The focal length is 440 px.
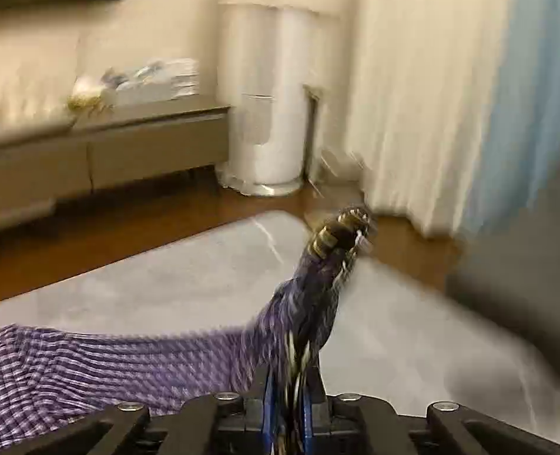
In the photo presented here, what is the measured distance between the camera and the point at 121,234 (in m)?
1.559

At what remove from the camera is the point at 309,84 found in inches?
71.00

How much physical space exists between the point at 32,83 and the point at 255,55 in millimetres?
866

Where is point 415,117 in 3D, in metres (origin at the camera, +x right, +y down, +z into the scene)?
(0.547, -0.458, 1.718)

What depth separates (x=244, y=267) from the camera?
1.780 ft

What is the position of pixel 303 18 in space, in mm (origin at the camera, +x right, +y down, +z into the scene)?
(89, -853, 1653)

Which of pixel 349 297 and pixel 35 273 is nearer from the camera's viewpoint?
pixel 349 297

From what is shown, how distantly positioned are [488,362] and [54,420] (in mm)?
418

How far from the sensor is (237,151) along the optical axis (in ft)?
6.031

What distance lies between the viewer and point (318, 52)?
1.759 meters

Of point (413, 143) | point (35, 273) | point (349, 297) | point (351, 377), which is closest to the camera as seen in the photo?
point (351, 377)

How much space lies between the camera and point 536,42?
1.314 metres

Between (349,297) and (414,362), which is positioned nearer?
(414,362)

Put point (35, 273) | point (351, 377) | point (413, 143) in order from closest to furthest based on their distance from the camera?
point (351, 377) < point (35, 273) < point (413, 143)

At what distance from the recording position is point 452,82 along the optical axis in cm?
157.6

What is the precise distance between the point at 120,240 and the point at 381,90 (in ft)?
3.920

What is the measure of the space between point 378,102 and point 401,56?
0.742 feet

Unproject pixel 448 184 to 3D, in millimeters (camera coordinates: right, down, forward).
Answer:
(681, -184, 1707)

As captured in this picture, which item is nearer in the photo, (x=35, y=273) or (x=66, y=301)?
(x=66, y=301)

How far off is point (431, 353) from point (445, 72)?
4.806ft

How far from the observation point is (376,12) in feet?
5.363

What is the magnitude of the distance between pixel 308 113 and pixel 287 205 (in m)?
0.413

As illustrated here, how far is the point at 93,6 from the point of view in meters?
1.521
